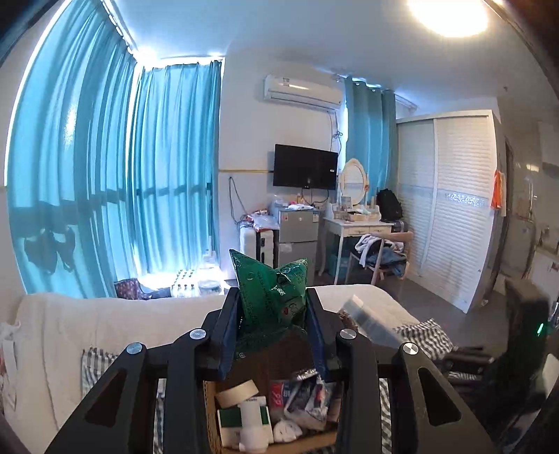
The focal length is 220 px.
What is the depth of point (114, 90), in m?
1.053
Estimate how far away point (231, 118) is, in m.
1.814
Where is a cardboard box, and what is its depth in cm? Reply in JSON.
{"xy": [290, 355], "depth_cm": 41.7}
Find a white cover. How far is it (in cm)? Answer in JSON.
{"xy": [123, 322], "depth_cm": 44.7}
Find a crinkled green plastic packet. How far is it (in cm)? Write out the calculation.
Pixel: (272, 293)
Endpoints: (242, 300), (304, 295)
Span in the image = sqrt((304 - 242)^2 + (300 - 295)^2) = 62 px
Physical span ≈ 3.1 cm
Distance = focal length * physical span / span in the image = 220 * 3.1 / 62 = 11.0 cm
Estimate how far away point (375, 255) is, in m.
1.622
